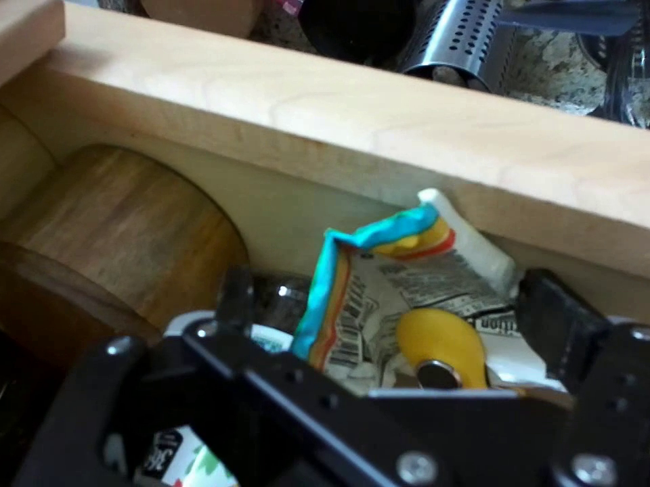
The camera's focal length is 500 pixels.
[request] What distance is there between the cabinet at pixel (333, 95) and the metal cup at pixel (458, 34)?
[reply] about 413 mm
[request] Does the metal cup at pixel (458, 34) lie farther from the camera than pixel (116, 400)? Return a boolean.
[reply] true
[request] Looking at this photo, what's the depth of the cabinet at pixel (333, 95)?
[reply] about 161 mm
[request] Range to pixel (511, 69)?
[reply] about 645 mm
[request] please estimate depth for pixel (49, 209)
[reply] about 171 mm
[request] Which is closer to the camera if you compare pixel (149, 195) and pixel (1, 395)?
[reply] pixel (149, 195)
[request] Guess how far pixel (518, 340) is from the lens.
[reply] about 175 mm
[request] Estimate how far from the lens pixel (290, 101) is.
[reply] about 159 mm
